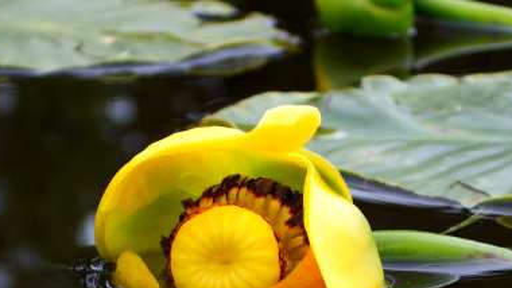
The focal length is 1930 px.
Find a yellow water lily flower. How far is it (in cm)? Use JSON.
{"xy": [240, 224], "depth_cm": 32.7}
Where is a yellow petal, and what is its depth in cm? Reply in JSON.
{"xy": [192, 174], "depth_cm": 34.1}
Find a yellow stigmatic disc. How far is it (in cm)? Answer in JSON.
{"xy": [224, 257], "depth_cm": 32.9}
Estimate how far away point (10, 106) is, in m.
0.478
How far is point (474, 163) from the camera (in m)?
0.392
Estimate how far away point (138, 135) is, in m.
0.446
